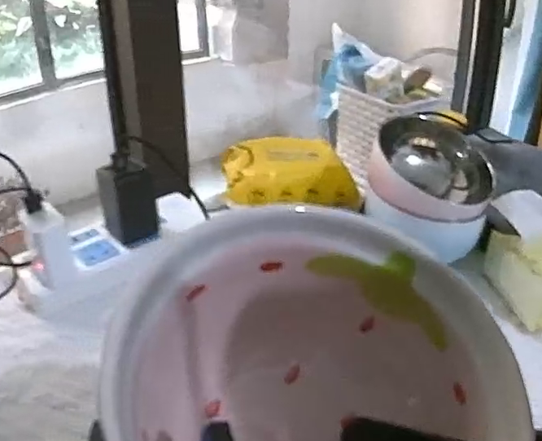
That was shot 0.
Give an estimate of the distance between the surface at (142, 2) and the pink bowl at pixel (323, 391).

18.4 inches

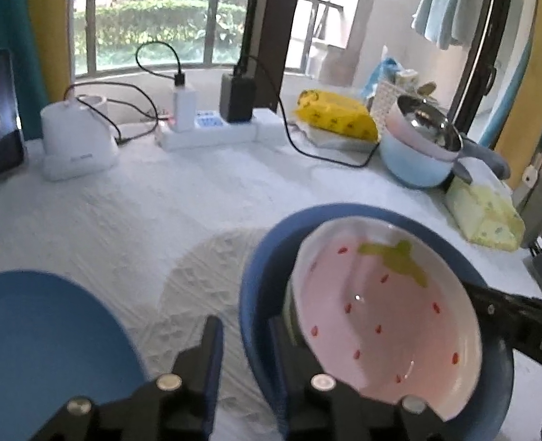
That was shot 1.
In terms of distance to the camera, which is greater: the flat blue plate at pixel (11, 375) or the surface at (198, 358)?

The flat blue plate at pixel (11, 375)

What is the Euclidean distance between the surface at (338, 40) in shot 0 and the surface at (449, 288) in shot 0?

18.6 inches

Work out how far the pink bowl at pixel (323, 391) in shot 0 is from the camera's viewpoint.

6.5 inches

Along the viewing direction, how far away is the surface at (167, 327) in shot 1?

7.3 inches

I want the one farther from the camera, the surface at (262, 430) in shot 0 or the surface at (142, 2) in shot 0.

The surface at (142, 2) in shot 0

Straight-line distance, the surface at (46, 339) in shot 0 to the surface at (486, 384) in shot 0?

12.9 inches

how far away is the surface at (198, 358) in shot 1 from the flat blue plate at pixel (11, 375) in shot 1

6.1 inches

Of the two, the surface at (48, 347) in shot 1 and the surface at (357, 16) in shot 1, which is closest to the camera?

The surface at (48, 347) in shot 1

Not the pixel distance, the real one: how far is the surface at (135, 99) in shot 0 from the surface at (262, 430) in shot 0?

18.3 inches

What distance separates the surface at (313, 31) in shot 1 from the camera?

76.4 inches

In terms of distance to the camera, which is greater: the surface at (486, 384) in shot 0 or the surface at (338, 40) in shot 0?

The surface at (338, 40) in shot 0

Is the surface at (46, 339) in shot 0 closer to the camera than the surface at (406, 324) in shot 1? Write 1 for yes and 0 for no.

0

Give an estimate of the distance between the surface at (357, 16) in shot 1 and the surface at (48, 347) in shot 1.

95.7 inches

